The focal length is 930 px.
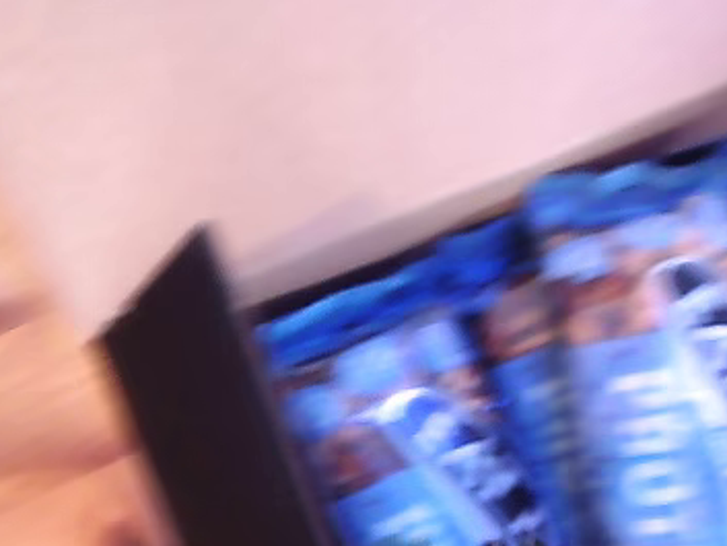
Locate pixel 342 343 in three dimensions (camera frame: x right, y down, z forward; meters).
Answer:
(-0.004, 0.014, 0.183)

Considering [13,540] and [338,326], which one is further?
[13,540]

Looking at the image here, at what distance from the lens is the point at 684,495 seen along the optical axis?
16.1cm

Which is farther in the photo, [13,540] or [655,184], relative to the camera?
[13,540]

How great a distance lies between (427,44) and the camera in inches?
6.39

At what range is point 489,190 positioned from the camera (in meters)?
0.17

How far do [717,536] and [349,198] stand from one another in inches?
3.54

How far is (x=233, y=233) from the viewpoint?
0.17 m

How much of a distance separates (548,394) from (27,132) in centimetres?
10.1

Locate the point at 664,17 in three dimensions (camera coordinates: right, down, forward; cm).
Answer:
(5.2, -4.4, 16.2)

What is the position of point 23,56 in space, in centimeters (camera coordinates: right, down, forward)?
(-5.4, -3.4, 16.3)

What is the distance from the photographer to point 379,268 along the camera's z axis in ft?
0.61

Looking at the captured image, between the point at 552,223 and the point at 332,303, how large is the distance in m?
0.05

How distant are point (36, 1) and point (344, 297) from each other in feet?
0.23

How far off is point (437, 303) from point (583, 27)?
0.190ft

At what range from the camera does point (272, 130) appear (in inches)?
6.52

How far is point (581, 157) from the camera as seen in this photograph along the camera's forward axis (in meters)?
0.17

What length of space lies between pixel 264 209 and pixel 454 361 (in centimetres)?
4.6

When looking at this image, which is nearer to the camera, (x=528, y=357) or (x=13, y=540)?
(x=528, y=357)

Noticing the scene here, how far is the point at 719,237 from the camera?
0.568 feet

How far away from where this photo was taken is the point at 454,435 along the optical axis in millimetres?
177
